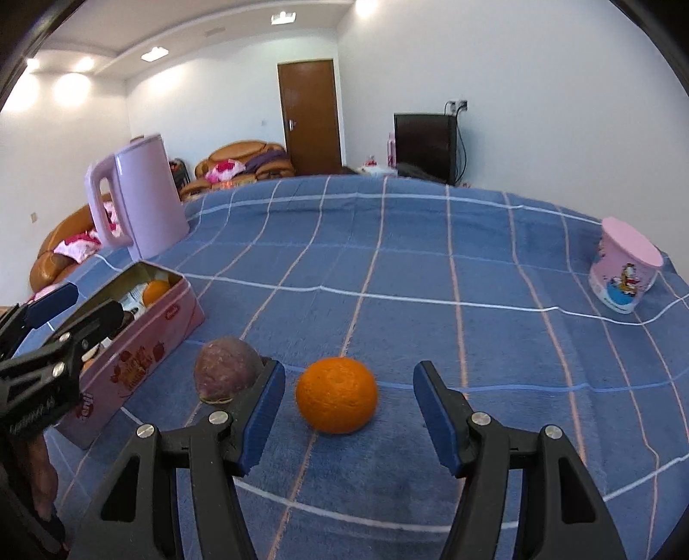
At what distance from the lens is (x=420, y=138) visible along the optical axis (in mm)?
1510

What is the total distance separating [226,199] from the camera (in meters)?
0.423

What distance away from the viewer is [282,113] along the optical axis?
3.296 metres

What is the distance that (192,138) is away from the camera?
3.041m

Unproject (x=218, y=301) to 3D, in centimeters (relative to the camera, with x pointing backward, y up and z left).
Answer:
(-25.4, -0.6, 13.5)

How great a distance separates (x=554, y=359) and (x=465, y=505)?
178mm

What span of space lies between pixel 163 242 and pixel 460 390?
49.0 centimetres

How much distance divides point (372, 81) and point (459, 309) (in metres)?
3.077

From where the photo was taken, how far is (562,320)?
0.615ft

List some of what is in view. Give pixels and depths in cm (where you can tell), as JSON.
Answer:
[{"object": "pink cartoon cup", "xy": [625, 272]}, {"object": "brownish-purple fruit", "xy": [227, 374], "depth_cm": 13.5}, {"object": "orange", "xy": [336, 394], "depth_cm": 13.2}, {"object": "pink tin", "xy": [142, 344], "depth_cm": 17.1}]

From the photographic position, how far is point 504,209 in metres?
0.294

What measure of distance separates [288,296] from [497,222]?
27.3 centimetres

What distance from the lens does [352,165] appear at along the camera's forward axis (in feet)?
11.987

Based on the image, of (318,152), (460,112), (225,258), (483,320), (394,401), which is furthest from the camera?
(318,152)

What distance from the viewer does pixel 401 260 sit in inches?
11.45

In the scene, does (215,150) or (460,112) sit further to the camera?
(215,150)

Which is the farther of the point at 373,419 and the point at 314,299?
the point at 314,299

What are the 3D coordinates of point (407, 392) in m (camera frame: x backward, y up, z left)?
(-0.161, -0.063, -0.039)
